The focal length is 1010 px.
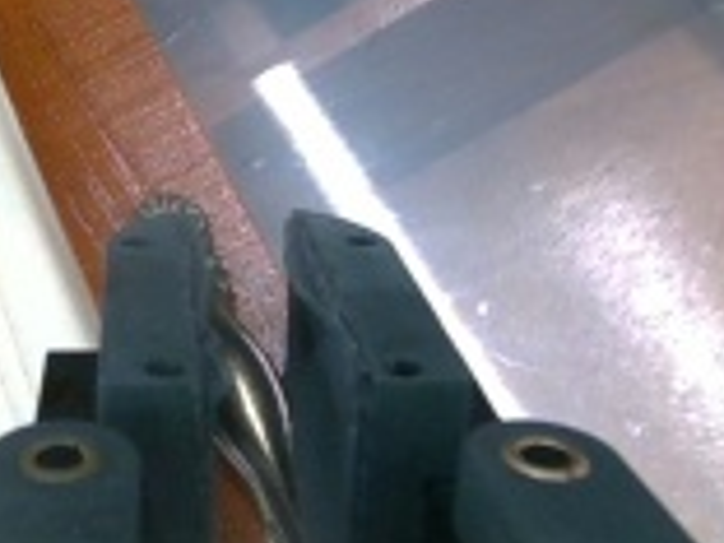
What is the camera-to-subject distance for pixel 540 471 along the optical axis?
0.075 m

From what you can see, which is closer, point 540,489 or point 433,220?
point 540,489

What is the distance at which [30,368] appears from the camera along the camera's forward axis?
8.32 inches

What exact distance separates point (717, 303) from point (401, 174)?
0.058 metres

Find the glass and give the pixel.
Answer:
(679, 146)

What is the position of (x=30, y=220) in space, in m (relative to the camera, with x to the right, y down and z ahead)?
(-0.078, -0.012, 0.228)

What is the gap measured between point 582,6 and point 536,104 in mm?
24

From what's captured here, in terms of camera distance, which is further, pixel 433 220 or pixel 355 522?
pixel 433 220

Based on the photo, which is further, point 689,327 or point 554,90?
point 554,90

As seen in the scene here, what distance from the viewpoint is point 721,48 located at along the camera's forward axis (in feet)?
0.673

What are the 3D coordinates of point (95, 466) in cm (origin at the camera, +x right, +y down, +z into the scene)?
(-1.9, 1.4, 6.8)

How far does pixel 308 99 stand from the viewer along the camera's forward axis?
206mm

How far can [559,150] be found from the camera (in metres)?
0.200

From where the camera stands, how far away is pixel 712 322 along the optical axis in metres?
0.183

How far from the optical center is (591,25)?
21.0 cm

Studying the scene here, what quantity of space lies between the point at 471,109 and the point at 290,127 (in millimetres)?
35

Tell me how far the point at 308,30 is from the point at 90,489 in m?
0.162

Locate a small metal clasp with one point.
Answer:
(252, 420)

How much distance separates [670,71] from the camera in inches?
8.03
